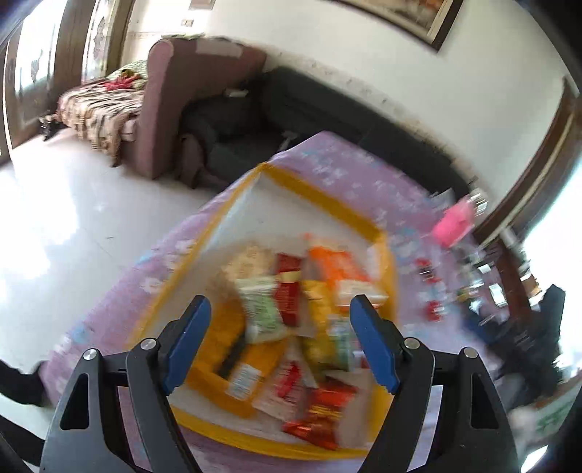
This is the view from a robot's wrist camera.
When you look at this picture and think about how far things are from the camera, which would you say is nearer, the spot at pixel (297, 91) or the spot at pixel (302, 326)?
The spot at pixel (302, 326)
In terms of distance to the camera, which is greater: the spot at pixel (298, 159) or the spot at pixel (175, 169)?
The spot at pixel (175, 169)
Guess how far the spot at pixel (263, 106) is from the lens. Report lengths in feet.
Approx. 4.6ft
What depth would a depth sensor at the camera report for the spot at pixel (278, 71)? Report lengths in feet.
Approx. 4.2ft
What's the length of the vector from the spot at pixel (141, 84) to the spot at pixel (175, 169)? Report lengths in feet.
Approx. 3.5ft
